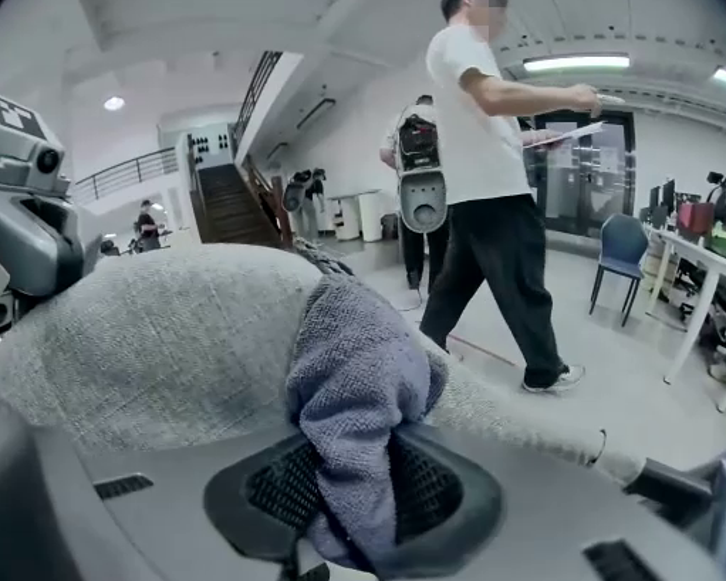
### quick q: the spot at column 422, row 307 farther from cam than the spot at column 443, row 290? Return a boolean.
True

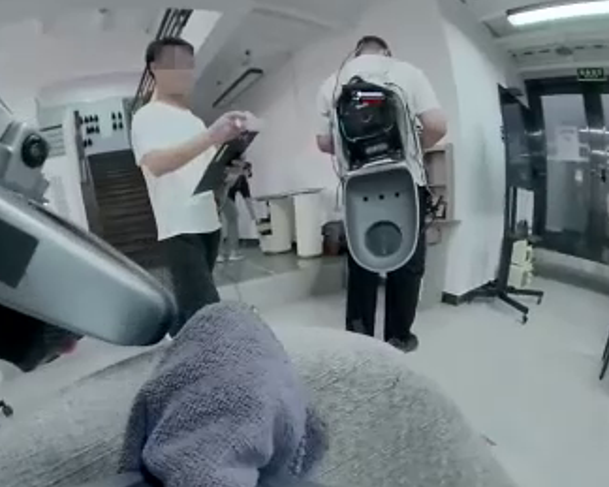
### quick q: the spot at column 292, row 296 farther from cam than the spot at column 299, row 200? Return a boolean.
False

